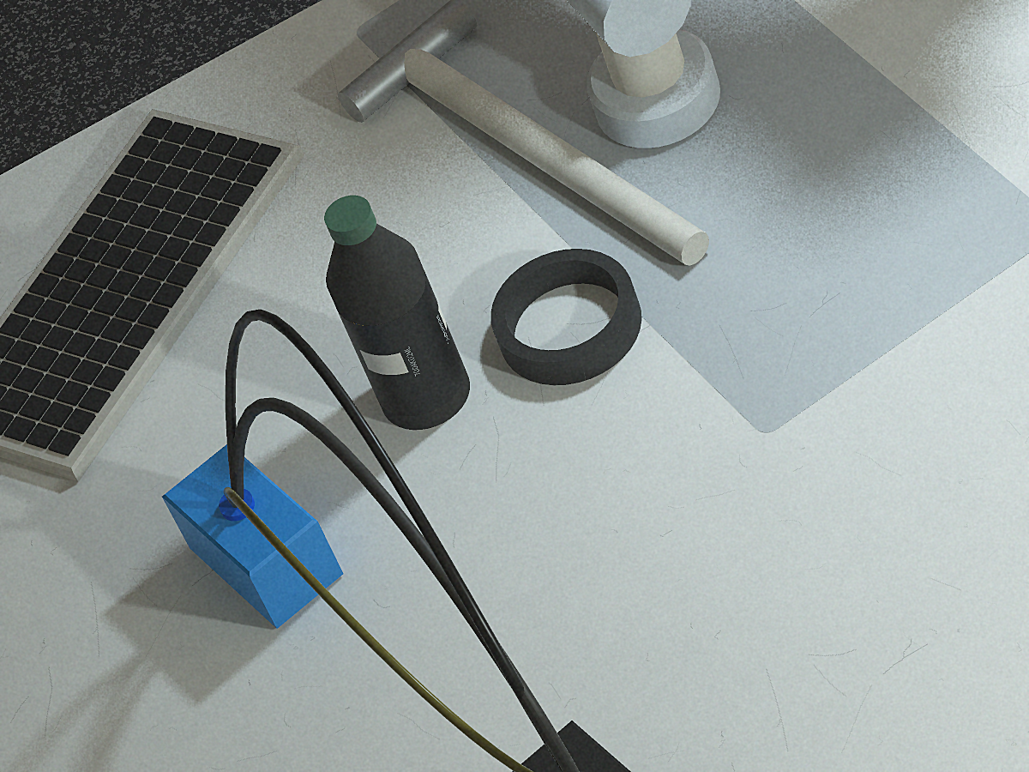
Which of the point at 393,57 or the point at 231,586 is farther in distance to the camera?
the point at 393,57

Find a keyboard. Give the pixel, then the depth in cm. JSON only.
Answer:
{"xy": [127, 283], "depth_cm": 246.8}

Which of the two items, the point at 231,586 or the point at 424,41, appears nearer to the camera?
the point at 231,586

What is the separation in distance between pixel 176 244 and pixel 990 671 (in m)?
0.685

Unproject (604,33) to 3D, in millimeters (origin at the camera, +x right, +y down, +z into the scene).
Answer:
(59, -231, 2351)

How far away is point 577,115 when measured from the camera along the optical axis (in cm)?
248.3

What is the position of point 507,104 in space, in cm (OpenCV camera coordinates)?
(-0.5, -19.4, 247.9)

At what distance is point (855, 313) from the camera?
2308 millimetres

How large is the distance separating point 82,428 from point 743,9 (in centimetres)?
54.6

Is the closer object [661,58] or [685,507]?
[685,507]

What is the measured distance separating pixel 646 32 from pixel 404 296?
264 millimetres

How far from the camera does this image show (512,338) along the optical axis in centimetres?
233.6

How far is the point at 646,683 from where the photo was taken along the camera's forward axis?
7.110 feet

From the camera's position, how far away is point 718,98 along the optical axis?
2.451 m

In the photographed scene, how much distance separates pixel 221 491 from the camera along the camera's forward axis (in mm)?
2268

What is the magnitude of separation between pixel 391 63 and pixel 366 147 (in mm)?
62

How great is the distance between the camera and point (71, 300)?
2475 mm

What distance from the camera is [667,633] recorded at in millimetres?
2186
